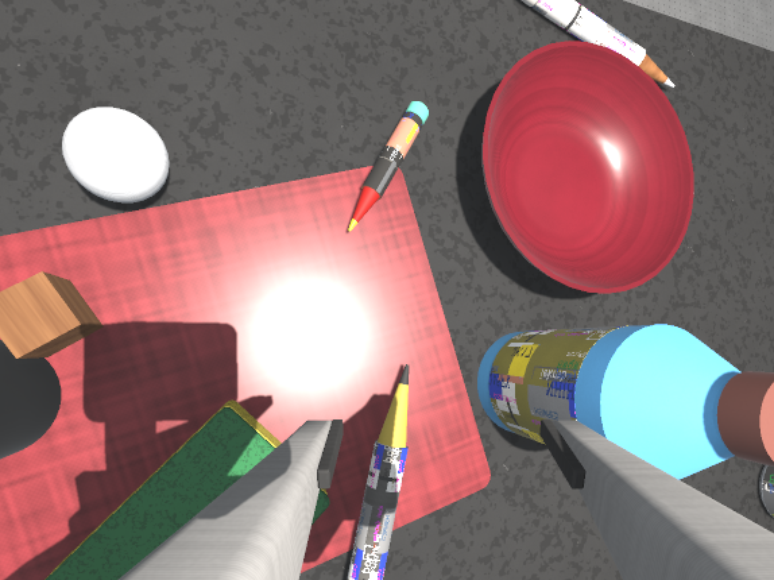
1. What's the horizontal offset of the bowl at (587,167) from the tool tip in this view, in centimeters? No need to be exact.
12 cm to the right
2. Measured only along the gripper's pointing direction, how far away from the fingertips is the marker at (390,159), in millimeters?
166 mm
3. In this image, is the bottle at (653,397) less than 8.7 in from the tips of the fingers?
yes
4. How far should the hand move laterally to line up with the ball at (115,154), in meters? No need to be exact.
0.13 m to the left
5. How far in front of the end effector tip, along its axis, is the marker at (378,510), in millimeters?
96 mm
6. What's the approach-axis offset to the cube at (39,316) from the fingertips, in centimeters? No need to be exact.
8 cm
